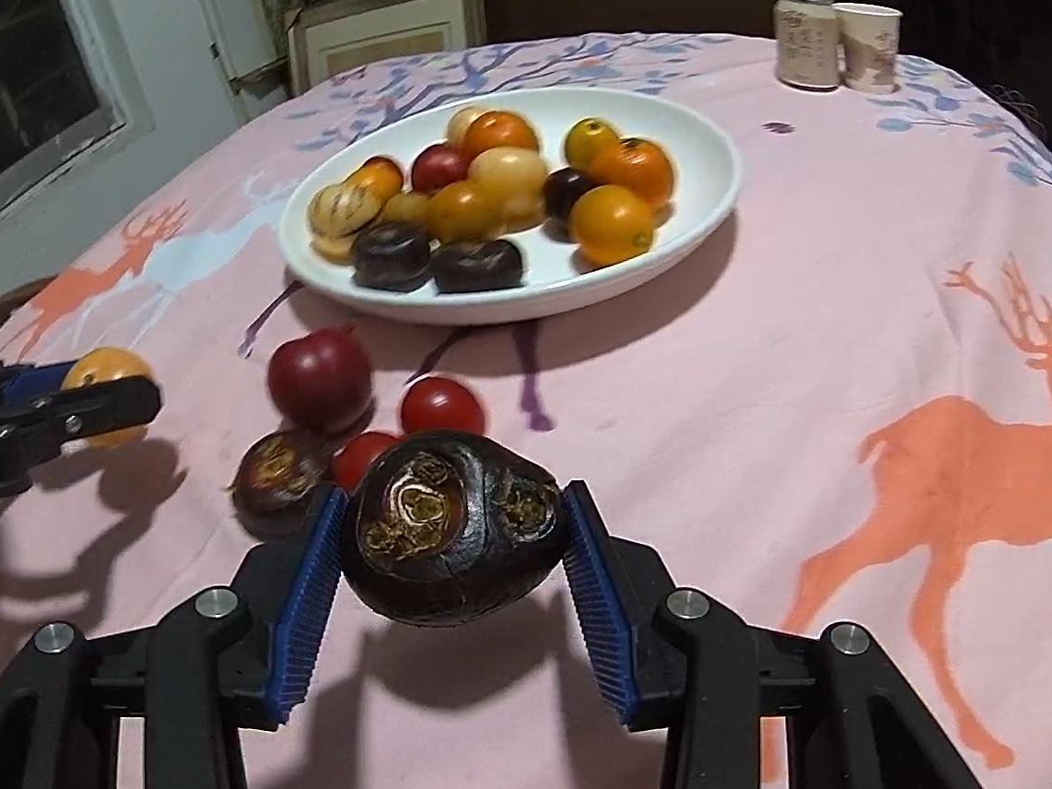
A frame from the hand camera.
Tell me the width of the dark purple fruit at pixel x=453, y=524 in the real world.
41 mm, roughly.
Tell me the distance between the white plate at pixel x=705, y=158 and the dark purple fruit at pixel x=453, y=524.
I'd say 267 mm.
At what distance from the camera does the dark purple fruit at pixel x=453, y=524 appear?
Somewhere near 103 mm.
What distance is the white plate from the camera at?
I'd say 282 mm.
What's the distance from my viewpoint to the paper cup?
Close to 354 mm.
